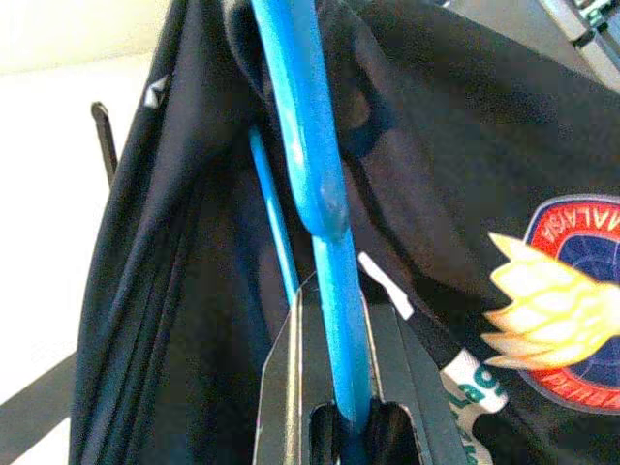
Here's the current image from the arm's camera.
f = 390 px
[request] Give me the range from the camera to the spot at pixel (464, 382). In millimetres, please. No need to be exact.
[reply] Maybe 127 millimetres.
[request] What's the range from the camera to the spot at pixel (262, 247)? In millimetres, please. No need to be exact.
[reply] About 115 millimetres.
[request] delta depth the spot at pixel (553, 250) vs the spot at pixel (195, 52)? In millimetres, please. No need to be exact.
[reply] Just about 64 millimetres.
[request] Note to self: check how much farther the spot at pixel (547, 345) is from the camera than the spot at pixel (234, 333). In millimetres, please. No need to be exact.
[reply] Roughly 34 millimetres farther from the camera.
